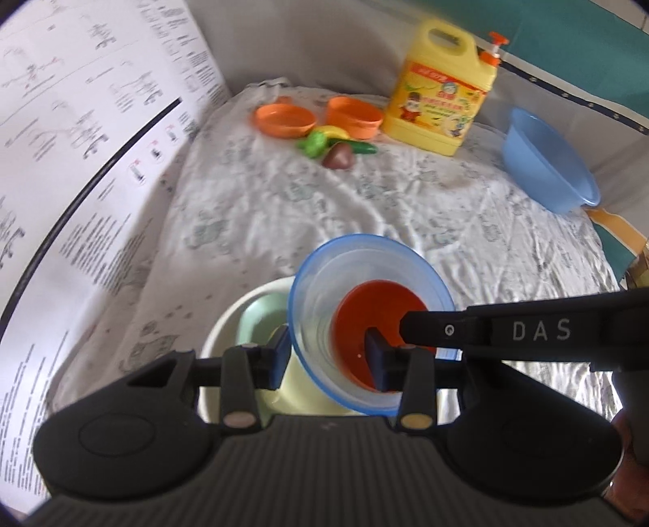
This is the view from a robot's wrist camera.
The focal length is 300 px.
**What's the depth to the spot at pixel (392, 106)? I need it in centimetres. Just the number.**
45.2

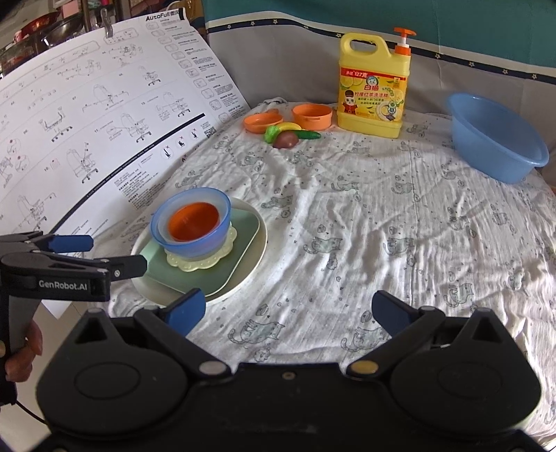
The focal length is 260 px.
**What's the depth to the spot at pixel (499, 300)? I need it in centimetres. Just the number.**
23.5

